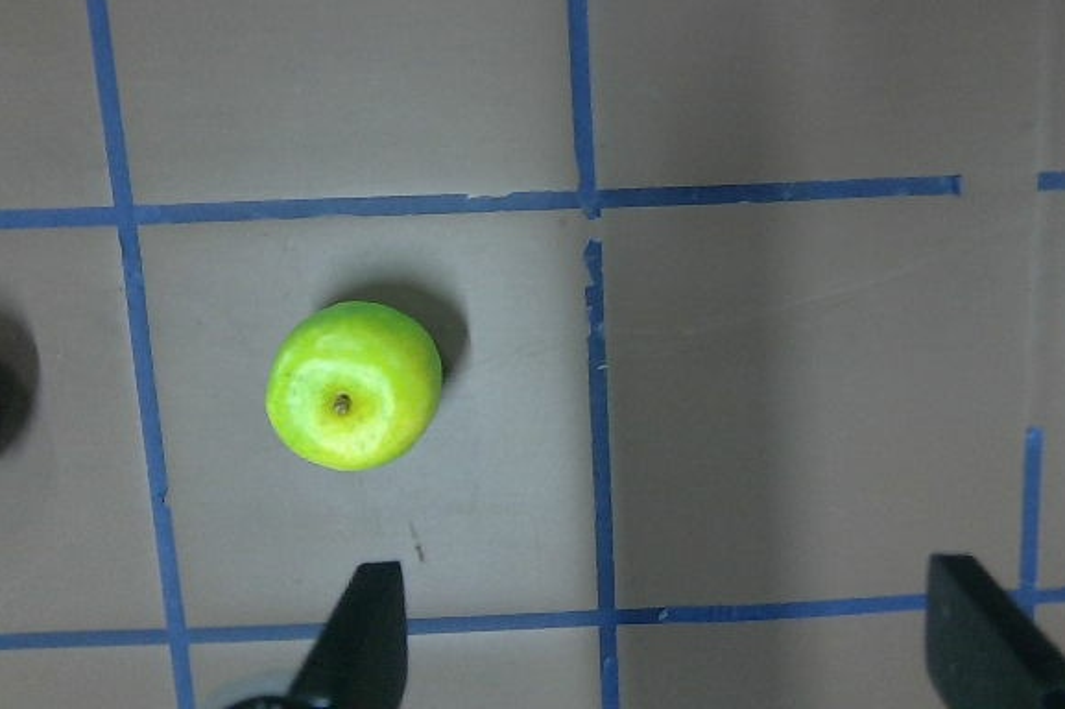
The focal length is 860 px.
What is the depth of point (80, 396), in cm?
45.4
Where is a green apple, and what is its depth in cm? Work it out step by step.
Pixel: (353, 396)
Edges: (328, 465), (381, 306)
Span in the image = √((381 − 328)² + (465 − 306)²) = 168 px
Physical span ≈ 7.8 cm
Depth = focal length × physical span / span in the image = 860 × 7.8 / 168 = 39.9 cm
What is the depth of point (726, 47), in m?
0.43
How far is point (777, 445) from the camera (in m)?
0.47
